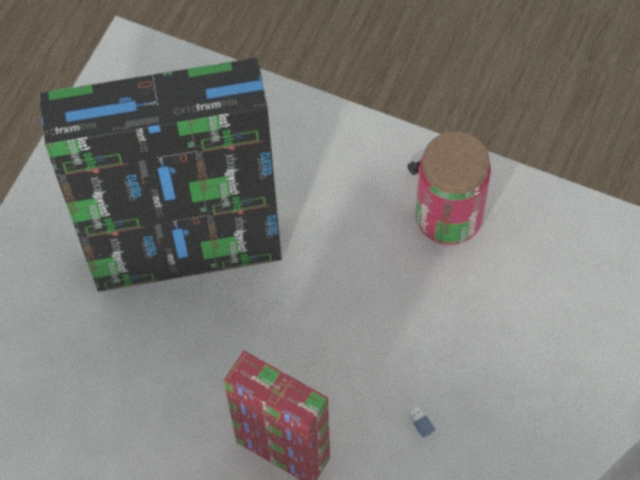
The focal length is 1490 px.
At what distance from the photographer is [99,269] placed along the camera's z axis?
61.01 inches

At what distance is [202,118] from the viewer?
132.8 centimetres

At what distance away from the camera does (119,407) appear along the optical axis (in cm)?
153.7

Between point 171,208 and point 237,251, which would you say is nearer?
point 171,208

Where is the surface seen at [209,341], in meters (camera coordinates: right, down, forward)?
(-0.117, 0.107, 1.569)

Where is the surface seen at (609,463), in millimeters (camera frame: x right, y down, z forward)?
(292, 225, 1501)

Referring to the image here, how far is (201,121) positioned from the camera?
1.331 m

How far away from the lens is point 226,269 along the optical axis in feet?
5.263

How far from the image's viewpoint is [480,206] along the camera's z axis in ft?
5.105

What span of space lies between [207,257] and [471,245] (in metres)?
0.287

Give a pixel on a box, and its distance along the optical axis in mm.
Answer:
(278,417), 1362 mm

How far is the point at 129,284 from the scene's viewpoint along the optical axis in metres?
1.593

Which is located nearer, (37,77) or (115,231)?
(115,231)

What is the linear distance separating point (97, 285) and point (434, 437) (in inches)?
15.37

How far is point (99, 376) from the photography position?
5.095 ft

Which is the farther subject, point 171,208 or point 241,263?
point 241,263

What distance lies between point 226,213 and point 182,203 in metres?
0.054

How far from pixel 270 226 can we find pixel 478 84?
1226 millimetres
